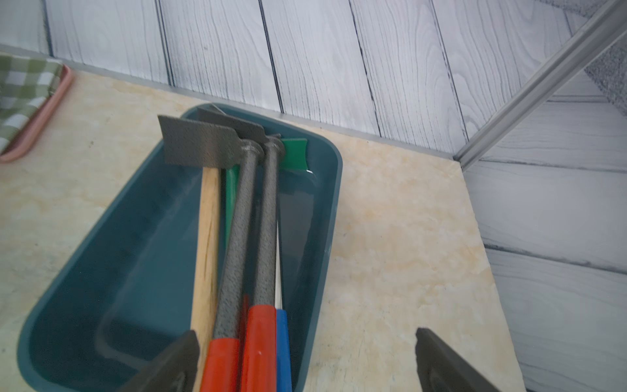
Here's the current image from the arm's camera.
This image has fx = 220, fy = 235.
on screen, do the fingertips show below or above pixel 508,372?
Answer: above
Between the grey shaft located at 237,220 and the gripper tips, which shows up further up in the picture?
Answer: the grey shaft located at 237,220
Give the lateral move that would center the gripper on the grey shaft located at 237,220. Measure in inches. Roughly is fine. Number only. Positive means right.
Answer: -3
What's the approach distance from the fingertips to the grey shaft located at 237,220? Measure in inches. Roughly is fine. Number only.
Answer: 6
